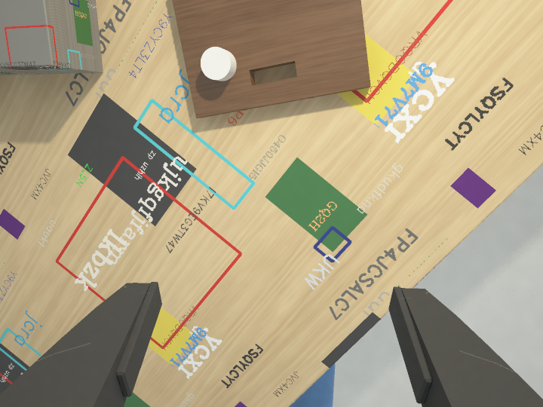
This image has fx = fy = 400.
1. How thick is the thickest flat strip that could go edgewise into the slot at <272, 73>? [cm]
1.3
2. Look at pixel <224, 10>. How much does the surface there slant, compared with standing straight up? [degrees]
90
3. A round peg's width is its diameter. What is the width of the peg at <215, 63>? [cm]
2.6
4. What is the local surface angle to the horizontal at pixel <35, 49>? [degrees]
0
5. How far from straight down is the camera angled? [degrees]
17
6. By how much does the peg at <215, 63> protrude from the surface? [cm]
1.8
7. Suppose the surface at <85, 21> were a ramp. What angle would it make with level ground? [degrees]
90
